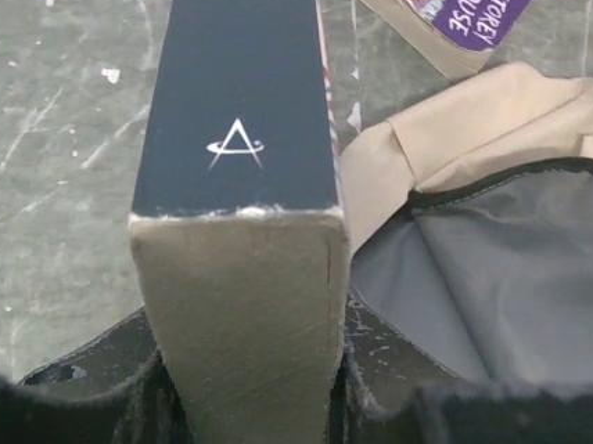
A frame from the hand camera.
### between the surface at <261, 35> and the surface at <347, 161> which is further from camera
the surface at <347, 161>

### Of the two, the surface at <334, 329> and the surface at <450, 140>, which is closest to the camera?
the surface at <334, 329>

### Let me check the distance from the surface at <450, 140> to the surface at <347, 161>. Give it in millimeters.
about 94 mm

